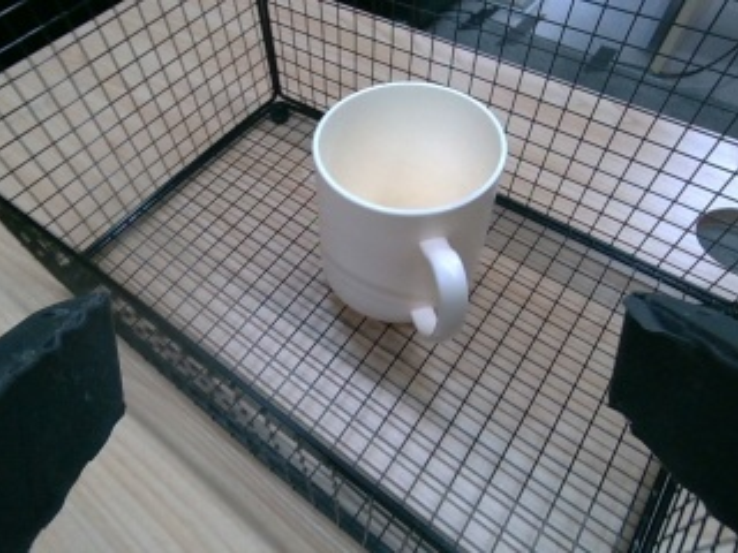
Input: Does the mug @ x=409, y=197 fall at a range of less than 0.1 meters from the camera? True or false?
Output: false
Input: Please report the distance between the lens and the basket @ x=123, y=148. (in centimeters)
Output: about 35.8 centimeters
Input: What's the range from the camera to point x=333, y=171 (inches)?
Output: about 9.5 inches
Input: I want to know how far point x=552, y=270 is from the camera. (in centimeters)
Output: about 29.2 centimeters
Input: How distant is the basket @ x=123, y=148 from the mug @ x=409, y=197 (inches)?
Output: about 8.9 inches
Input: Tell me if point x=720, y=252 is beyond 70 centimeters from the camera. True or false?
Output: false
